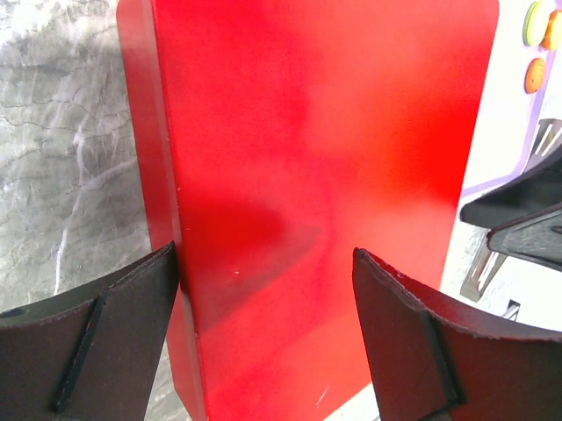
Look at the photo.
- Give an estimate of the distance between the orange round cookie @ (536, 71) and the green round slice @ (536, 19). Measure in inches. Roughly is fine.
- ~3 in
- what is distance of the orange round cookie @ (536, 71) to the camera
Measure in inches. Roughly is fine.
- ~17 in
